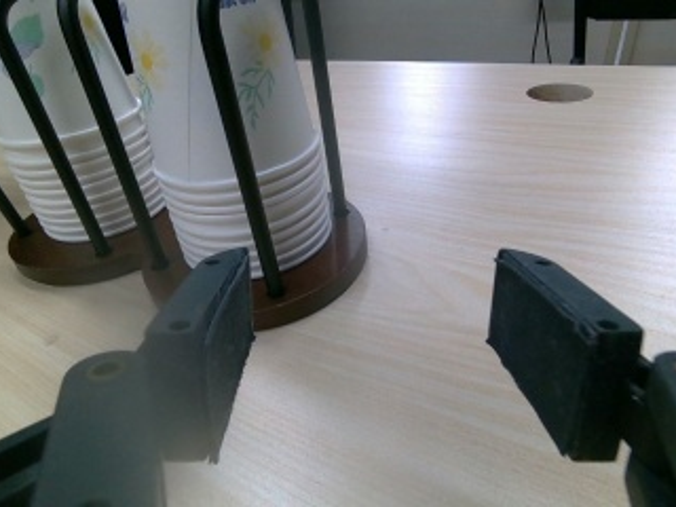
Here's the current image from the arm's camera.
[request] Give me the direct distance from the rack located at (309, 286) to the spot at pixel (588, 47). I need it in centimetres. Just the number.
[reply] 145.1
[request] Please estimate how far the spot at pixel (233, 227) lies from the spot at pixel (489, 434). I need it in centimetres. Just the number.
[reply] 11.6
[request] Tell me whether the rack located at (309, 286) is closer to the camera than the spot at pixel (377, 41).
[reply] Yes.
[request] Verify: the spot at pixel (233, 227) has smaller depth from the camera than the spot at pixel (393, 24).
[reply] Yes.
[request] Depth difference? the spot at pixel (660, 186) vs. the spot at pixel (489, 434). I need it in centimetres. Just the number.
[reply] 10.1
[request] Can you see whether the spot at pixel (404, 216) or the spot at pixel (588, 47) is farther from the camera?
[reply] spot at pixel (588, 47)
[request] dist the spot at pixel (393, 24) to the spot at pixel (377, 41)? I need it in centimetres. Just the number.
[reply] 8.3
